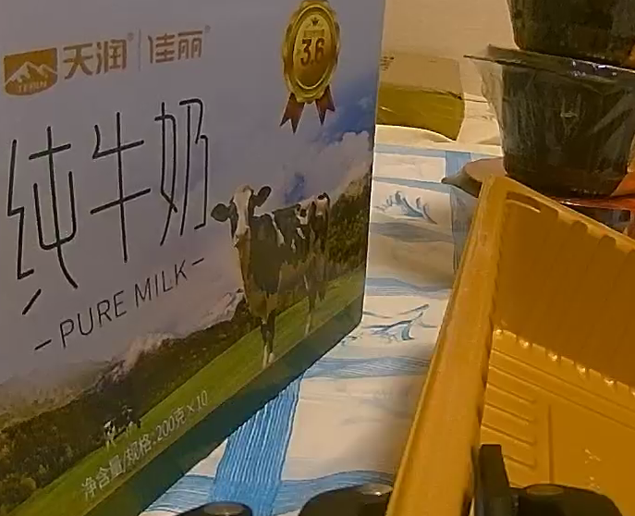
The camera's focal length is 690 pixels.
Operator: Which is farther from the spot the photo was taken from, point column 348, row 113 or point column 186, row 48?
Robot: point column 348, row 113
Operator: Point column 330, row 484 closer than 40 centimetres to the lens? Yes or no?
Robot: Yes.
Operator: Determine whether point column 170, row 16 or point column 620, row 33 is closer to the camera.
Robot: point column 170, row 16
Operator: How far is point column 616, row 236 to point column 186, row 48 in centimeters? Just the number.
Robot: 21.3
